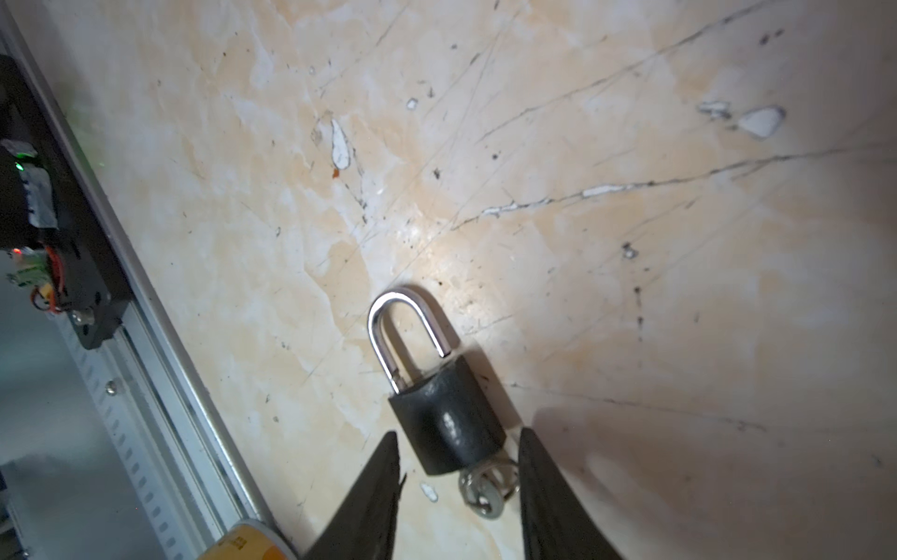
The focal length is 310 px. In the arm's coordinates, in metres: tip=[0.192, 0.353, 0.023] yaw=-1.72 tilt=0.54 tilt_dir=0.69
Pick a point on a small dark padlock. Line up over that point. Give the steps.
Small dark padlock: at (446, 416)
Going straight down, the gripper lands at: (452, 450)
Error right in the image ~ -0.002 m
Error up in the image ~ 0.010 m
Image right, in the arm's axes = (cos(yaw), sin(yaw)) = (cos(-1.72), sin(-1.72)) = (-0.149, -0.989)
Image up, in the arm's axes = (-sin(yaw), cos(yaw)) = (0.989, -0.149)
Move = error right * image right + error up * image up = -0.002 * (-0.149, -0.989) + 0.010 * (0.989, -0.149) = (0.010, 0.000) m
Target = tip + move = (0.192, 0.353) + (0.010, 0.000) = (0.202, 0.353) m
Distance to move = sqrt(0.010**2 + 0.000**2) = 0.010 m
Lined up before moving (within 0.02 m)? 0.010 < 0.02, so yes
